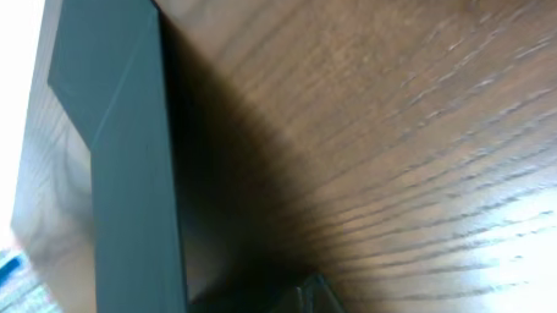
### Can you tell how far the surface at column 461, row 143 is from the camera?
132 mm

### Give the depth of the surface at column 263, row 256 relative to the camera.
241 mm

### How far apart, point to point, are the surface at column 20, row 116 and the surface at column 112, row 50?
282 mm

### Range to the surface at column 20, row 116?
472 mm

